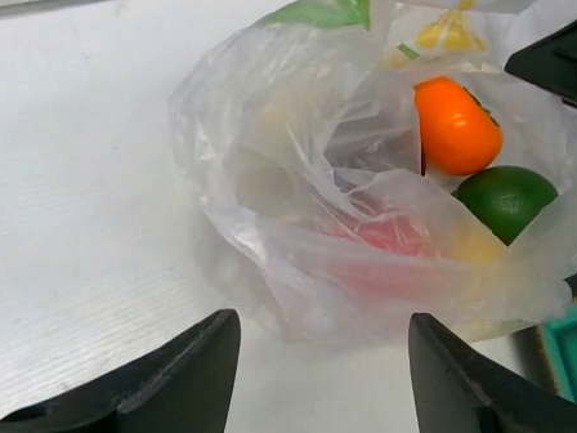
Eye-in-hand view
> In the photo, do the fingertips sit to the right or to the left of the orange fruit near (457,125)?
Left.
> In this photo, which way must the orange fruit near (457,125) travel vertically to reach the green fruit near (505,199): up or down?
Down.
